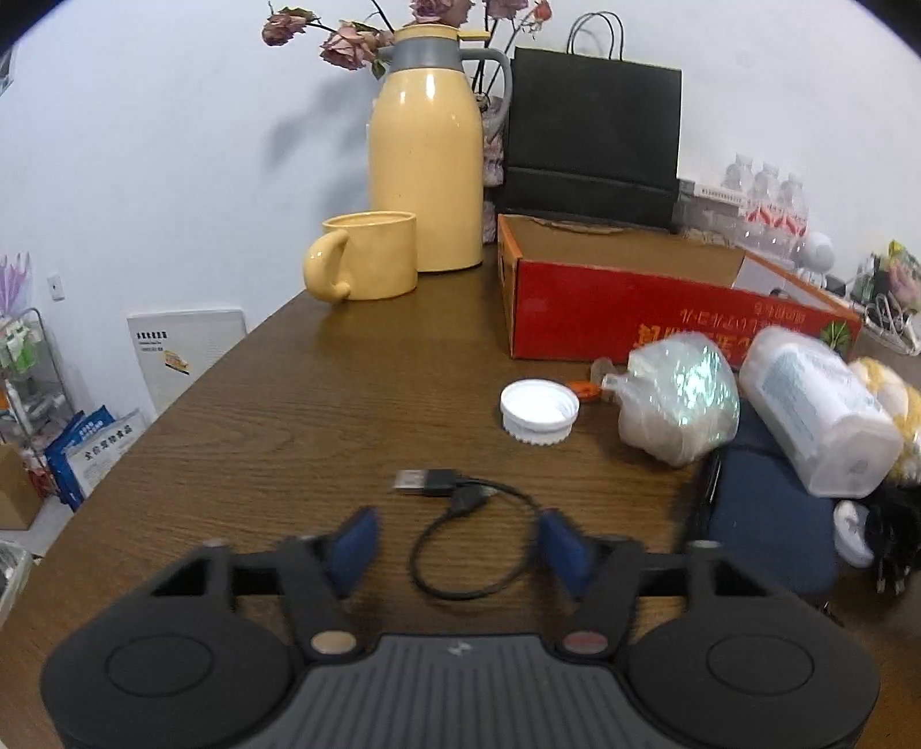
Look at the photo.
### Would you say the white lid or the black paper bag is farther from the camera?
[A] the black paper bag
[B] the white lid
A

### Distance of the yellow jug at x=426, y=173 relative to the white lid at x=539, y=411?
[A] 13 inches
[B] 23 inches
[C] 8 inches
A

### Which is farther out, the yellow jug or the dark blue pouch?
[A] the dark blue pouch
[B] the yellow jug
B

